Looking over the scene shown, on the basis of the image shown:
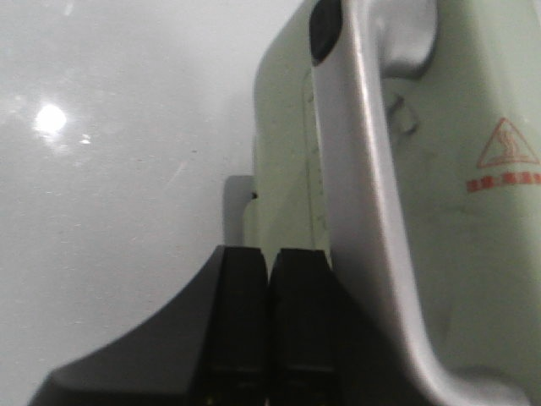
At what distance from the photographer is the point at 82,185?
298 mm

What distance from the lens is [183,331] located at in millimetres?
75

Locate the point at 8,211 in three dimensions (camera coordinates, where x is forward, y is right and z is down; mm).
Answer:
(273, -172, 17)

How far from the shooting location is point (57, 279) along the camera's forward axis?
10.74 inches

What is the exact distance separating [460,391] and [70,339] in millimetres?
250

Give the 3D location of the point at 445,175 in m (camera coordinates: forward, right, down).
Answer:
(0.125, 0.052, -0.003)

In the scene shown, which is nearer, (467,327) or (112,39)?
(467,327)

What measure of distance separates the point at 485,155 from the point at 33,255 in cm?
27.0

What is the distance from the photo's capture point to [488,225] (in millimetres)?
112

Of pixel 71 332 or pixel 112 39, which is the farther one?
pixel 112 39

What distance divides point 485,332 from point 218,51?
340mm

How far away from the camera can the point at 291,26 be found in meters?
0.227

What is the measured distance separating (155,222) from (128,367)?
0.838ft

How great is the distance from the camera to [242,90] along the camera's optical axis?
1.264 feet

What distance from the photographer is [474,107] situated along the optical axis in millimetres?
120

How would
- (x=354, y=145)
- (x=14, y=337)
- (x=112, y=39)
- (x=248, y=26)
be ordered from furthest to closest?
(x=248, y=26)
(x=112, y=39)
(x=14, y=337)
(x=354, y=145)

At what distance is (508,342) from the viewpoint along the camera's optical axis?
4.01 inches

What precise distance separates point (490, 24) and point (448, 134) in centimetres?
3.3

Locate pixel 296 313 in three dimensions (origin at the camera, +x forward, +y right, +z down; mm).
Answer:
(86, 5, 27)

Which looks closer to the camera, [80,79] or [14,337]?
[14,337]

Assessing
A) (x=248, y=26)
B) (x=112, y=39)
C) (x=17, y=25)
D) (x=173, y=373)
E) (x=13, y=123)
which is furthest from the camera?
(x=248, y=26)

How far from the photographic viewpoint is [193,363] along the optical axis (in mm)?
67

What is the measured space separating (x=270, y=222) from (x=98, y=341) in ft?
0.495
